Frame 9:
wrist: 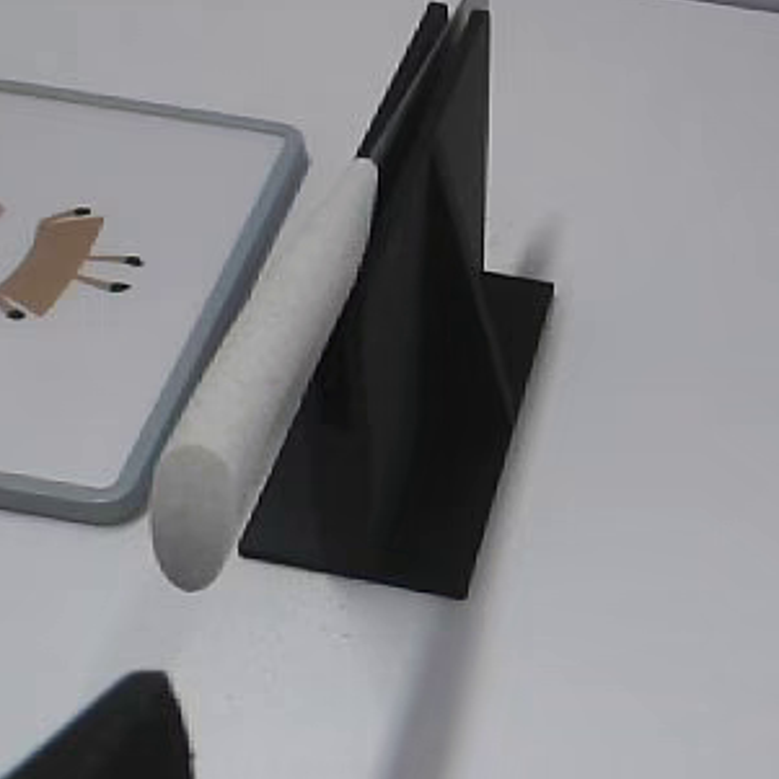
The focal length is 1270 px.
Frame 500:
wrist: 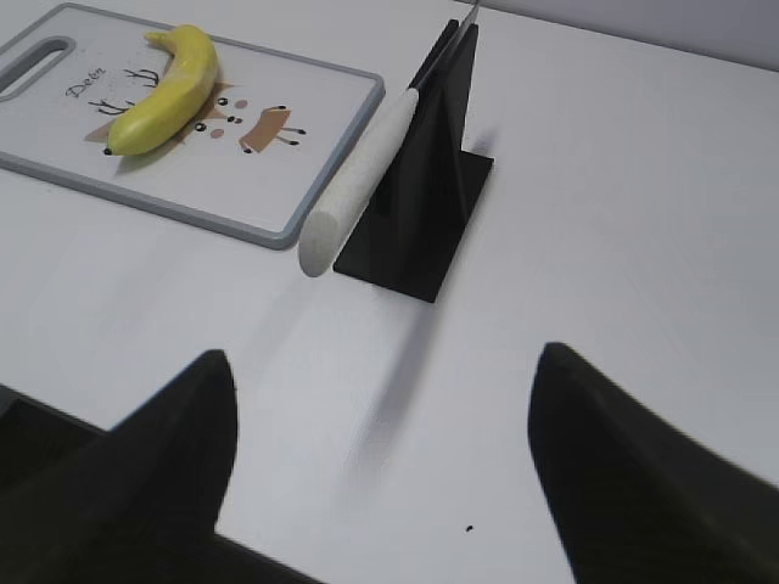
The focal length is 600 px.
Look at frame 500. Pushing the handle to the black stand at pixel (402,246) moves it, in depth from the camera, farther
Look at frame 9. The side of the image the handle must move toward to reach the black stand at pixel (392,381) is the right.
